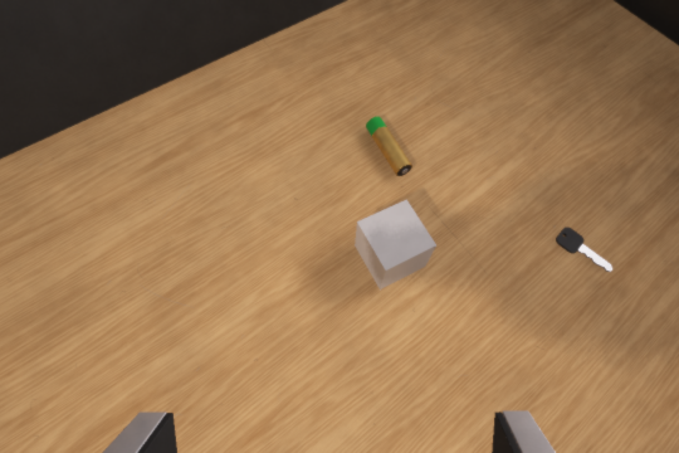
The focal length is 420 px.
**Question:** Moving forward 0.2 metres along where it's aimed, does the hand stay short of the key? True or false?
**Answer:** True

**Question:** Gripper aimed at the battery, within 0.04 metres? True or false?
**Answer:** False

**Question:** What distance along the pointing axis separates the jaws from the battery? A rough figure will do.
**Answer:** About 0.31 metres

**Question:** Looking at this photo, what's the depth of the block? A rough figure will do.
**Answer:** About 0.33 metres

